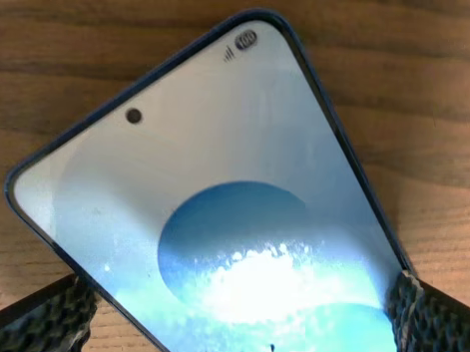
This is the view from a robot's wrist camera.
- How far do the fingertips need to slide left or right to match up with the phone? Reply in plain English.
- Taken left-right from the claw, the phone is located 1.0cm to the left.
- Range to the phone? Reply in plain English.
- In this image, the depth of the phone is roughly 7.9cm.
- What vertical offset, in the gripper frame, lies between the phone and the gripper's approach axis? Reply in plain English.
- The up/down move of the end effector in its own frame that lines it up with the phone is 3.3cm up.
